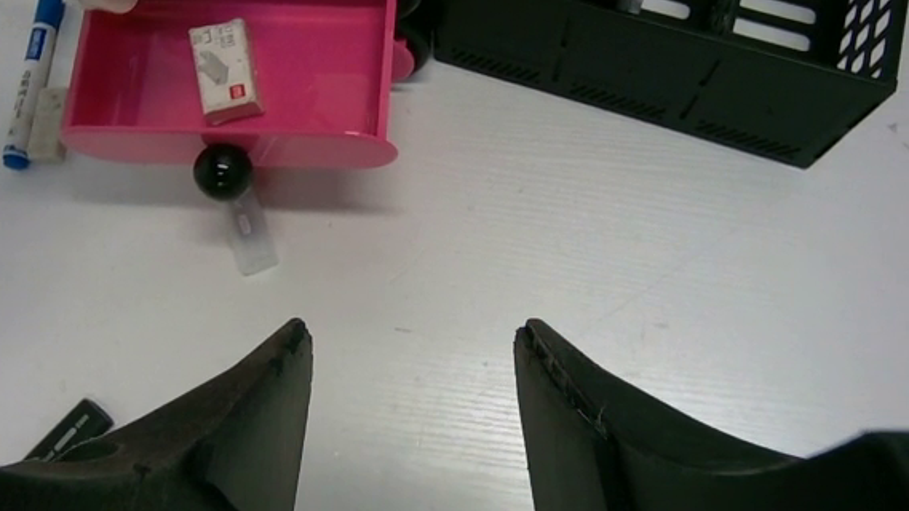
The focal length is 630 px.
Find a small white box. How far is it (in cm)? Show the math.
Position in the image: (227, 67)
Opposite edges: (197, 76), (250, 66)
Size in the image = √((250 − 197)² + (76 − 66)²) = 54 px
True size ≈ 3.0 cm
Depth = focal length × true size ÷ size in the image = 630 × 3.0 ÷ 54 = 35.0 cm
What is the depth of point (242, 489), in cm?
9.0
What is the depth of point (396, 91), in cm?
42.6
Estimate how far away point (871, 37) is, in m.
0.355
